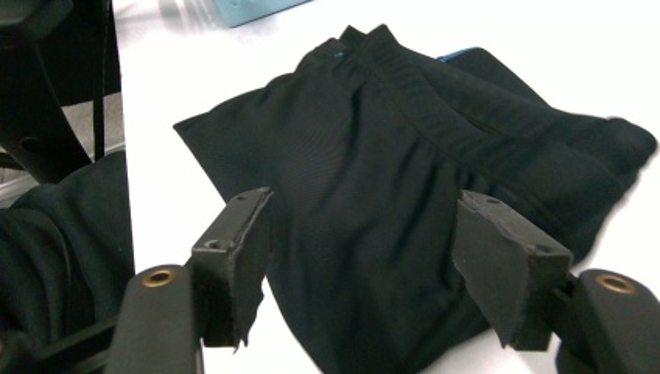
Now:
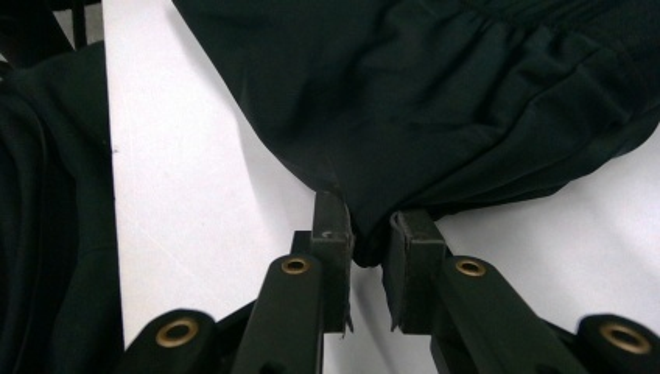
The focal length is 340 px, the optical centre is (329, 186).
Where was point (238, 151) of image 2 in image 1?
hidden
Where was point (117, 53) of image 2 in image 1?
[138, 183]
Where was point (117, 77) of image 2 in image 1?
[138, 206]
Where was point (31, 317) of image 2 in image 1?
out of view
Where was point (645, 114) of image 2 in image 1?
[577, 238]
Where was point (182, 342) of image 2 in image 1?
on the gripper
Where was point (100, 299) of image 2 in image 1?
out of view
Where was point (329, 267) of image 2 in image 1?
on the gripper
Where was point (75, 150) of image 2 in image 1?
[94, 262]
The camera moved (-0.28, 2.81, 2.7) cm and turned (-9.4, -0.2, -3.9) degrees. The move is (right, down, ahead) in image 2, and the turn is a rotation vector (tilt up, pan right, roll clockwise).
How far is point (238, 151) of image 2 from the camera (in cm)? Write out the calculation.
Same point in image 1: hidden, so can't triangulate
Estimated depth ≈ 14.9 cm
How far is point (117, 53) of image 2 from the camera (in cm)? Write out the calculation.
Same point in image 1: (138, 183)
Lens distortion: small
With the camera's turn undone = (138, 183) rotated by (9.4, 0.2, 3.9) degrees = (139, 113)
Parallax in y = 113 − 53 = 60 px
Pixels from centre = 113 − 186 = -73 px
Depth = (focal length × move down − pixels from centre × move ahead) / parallax = (340 × 2.81 − (-73) × 2.7) / 60 = (955.4 − (-197.1)) / 60 = 1152.5 / 60 = 19.2 cm
